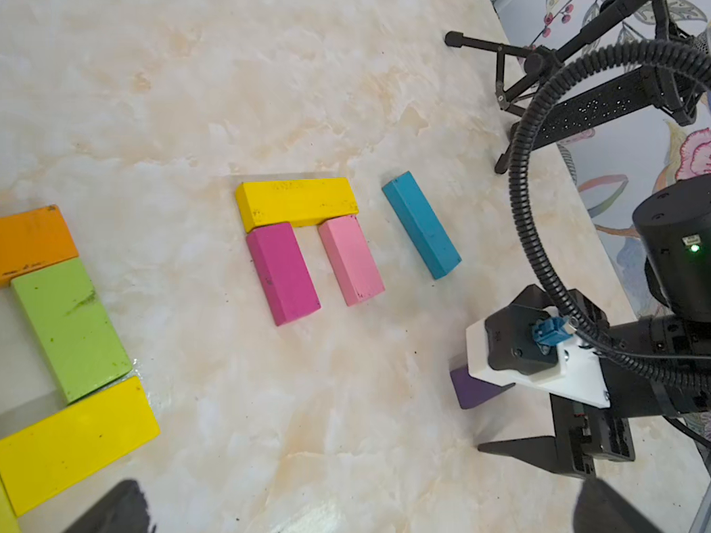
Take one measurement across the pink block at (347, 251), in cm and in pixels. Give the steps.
Real span ≈ 6.1 cm
Edges: (334, 218), (367, 300)
Apparent span = √((367 - 334)² + (300 - 218)²) = 88 px
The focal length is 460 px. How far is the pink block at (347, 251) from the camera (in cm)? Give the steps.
Distance from the camera = focal length × real span / apparent span = 460 × 6.1 / 88 = 31.9 cm
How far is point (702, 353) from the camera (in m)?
0.243
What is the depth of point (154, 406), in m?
0.237
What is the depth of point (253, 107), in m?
0.344
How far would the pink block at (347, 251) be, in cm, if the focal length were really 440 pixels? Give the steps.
Distance from the camera = focal length × real span / apparent span = 440 × 6.1 / 88 = 30.5 cm
